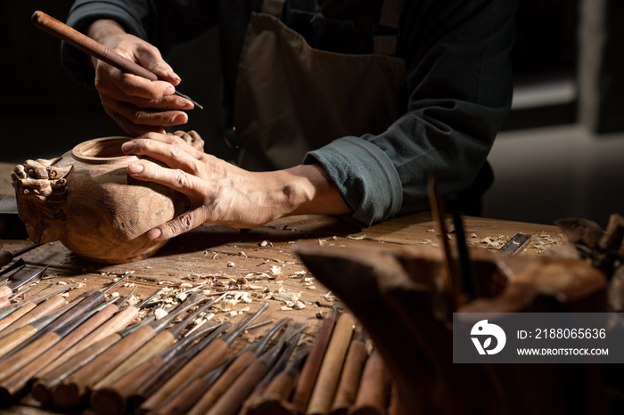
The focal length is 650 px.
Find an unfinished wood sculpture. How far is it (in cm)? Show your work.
Position in the image: (95, 201)
Opposite edges: (15, 192), (183, 210)
Size in pixels = sqrt((183 - 15)**2 + (210 - 192)**2) = 169 px
True size ~ 18.0 cm
Distance = focal length * true size / size in pixels = 650 * 18.0 / 169 = 69.2 cm
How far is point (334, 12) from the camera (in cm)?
91.3
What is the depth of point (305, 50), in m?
0.955
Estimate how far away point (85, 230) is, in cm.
69.7
